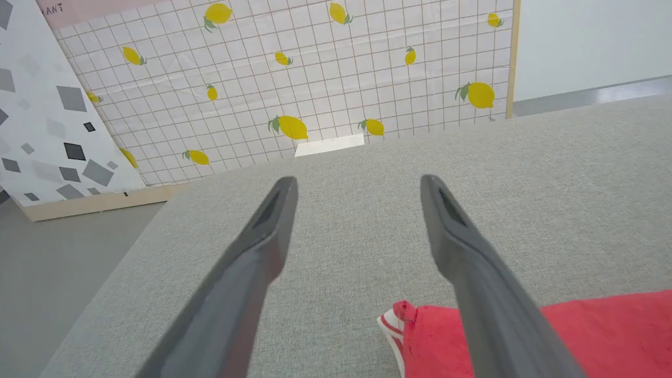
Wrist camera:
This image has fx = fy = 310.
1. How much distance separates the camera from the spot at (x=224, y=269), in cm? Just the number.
7.4
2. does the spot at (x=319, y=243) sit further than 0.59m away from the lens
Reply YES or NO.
NO
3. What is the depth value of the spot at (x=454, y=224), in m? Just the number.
0.083
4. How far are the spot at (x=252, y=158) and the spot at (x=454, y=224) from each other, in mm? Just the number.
1033
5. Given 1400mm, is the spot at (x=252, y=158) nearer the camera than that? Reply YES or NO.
YES
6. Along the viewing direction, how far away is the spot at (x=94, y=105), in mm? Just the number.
962
